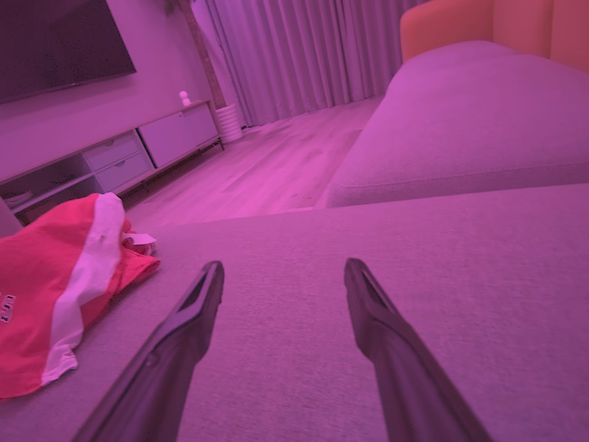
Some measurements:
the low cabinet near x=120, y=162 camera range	2.0 m
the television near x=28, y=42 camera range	1.8 m
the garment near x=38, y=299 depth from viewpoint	0.3 m
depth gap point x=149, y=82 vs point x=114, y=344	2.5 m
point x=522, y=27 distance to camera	1.4 m
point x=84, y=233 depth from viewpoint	0.3 m
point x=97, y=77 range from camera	2.2 m
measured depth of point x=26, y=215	1.7 m
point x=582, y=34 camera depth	0.9 m
